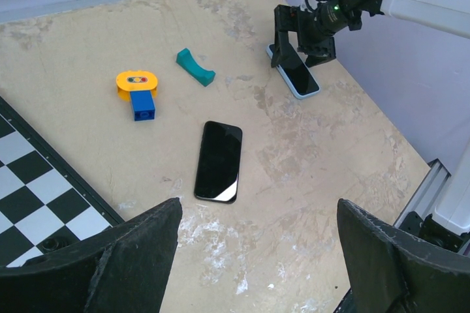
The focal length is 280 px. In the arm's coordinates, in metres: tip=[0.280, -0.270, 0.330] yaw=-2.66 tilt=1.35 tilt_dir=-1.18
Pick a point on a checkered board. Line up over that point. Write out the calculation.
Checkered board: at (47, 205)
Going straight down, the gripper lands at: (186, 269)
Error right in the picture ≈ -0.184 m
Error up in the picture ≈ 0.066 m
Picture right, in the arm's axes = (cos(yaw), sin(yaw)) = (cos(-2.66), sin(-2.66)) = (-0.886, -0.463)
Picture up, in the arm's axes = (-sin(yaw), cos(yaw)) = (0.463, -0.886)
Move = error right * picture right + error up * picture up = -0.184 * (-0.886, -0.463) + 0.066 * (0.463, -0.886) = (0.194, 0.027) m
Goal = tip + move = (0.280, -0.270) + (0.194, 0.027) = (0.474, -0.243) m
Length of the move = sqrt(0.194^2 + 0.027^2) = 0.196 m
Already lined up (within 0.02 m)? 0.196 >= 0.02, so no
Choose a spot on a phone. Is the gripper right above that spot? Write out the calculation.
Phone: at (217, 184)
Going straight down, the gripper lands at: (186, 269)
Error right in the picture ≈ 0.030 m
Error up in the picture ≈ 0.135 m
Picture right, in the arm's axes = (cos(yaw), sin(yaw)) = (cos(-2.66), sin(-2.66)) = (-0.886, -0.463)
Picture up, in the arm's axes = (-sin(yaw), cos(yaw)) = (0.463, -0.886)
Move = error right * picture right + error up * picture up = 0.030 * (-0.886, -0.463) + 0.135 * (0.463, -0.886) = (0.036, -0.134) m
Goal = tip + move = (0.280, -0.270) + (0.036, -0.134) = (0.316, -0.404) m
Length of the move = sqrt(0.036^2 + (-0.134)^2) = 0.139 m
Lined up (within 0.02 m)? 0.139 >= 0.02, so no
